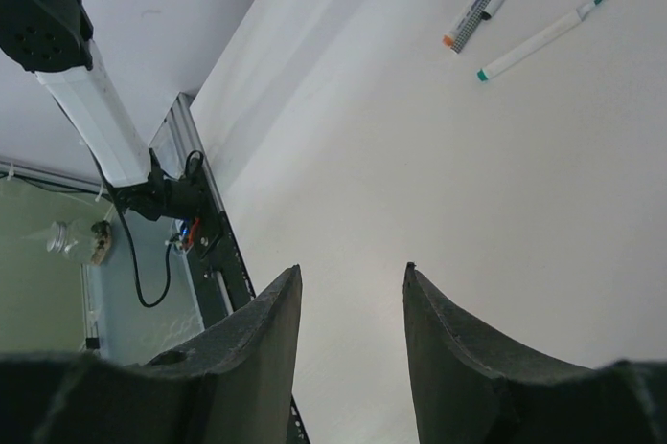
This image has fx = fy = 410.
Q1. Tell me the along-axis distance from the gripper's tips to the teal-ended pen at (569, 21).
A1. 0.274 m

